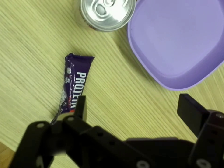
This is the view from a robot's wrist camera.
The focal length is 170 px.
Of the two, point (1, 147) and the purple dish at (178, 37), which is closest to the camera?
The closer one is the purple dish at (178, 37).
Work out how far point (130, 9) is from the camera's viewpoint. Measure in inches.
Somewhere near 6.4 inches.
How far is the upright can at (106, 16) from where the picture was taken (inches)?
Its depth is about 6.4 inches.
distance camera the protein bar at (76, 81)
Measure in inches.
It's roughly 10.1 inches from the lens.
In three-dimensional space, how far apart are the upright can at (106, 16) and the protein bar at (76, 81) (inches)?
Around 4.8 inches.
